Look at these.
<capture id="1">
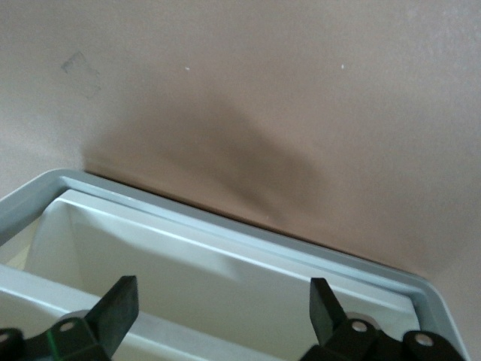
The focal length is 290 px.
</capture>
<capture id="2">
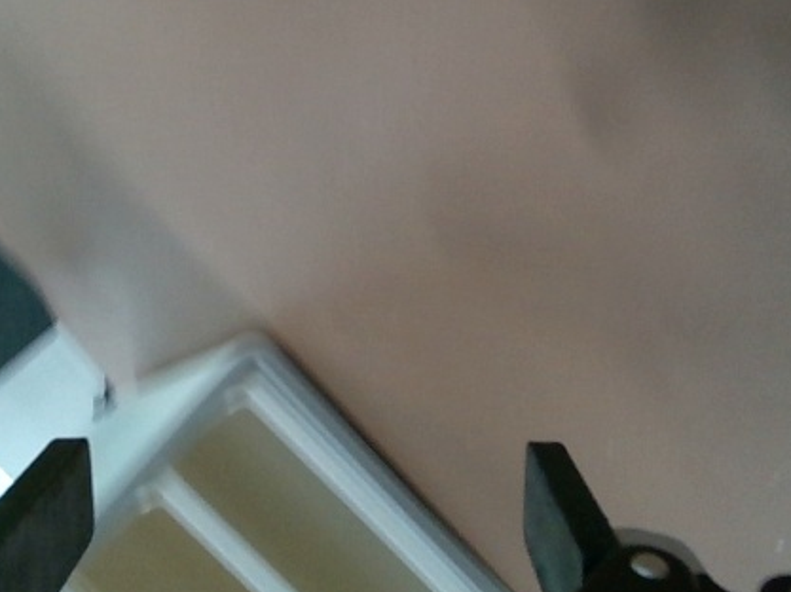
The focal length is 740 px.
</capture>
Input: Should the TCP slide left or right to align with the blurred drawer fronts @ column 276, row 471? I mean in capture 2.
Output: Confirmed: left.
